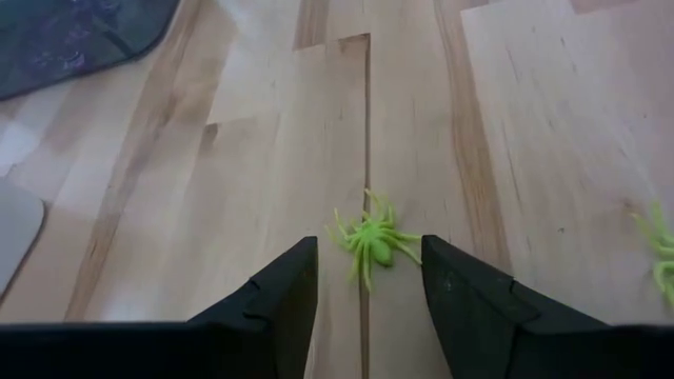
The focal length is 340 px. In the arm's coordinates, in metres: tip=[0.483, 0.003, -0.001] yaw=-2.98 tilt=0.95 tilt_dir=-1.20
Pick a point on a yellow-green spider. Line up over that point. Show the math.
Yellow-green spider: at (371, 237)
Where the gripper would land: (374, 257)
Offset right in the image ~ -0.001 m
Offset up in the image ~ 0.007 m
Image right, in the arm's axes = (cos(yaw), sin(yaw)) = (cos(-2.98), sin(-2.98)) = (-0.987, -0.161)
Image up, in the arm's axes = (-sin(yaw), cos(yaw)) = (0.161, -0.987)
Move = offset right * image right + offset up * image up = -0.001 * (-0.987, -0.161) + 0.007 * (0.161, -0.987) = (0.002, -0.007) m
New position = tip + move = (0.483, 0.003) + (0.002, -0.007) = (0.485, -0.004) m
Distance to move = sqrt(0.002**2 + (-0.007)**2) = 0.007 m
Lined up already (within 0.02 m)? 0.007 < 0.02, so yes
